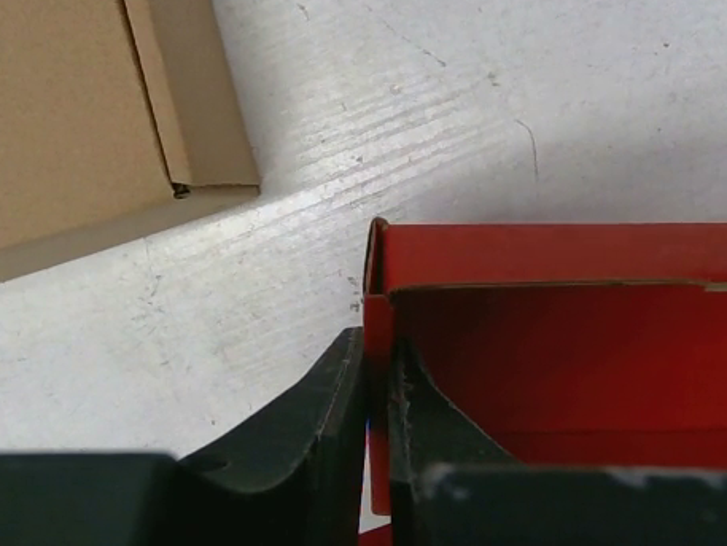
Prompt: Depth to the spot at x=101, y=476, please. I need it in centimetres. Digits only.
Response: 3.4

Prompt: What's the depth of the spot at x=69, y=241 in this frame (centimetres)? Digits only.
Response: 17.0

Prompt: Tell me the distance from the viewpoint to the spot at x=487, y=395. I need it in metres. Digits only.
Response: 0.183

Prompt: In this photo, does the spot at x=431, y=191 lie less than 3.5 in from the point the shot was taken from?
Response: no

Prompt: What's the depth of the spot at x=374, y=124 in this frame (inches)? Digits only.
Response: 8.0

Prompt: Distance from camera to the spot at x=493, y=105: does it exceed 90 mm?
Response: yes

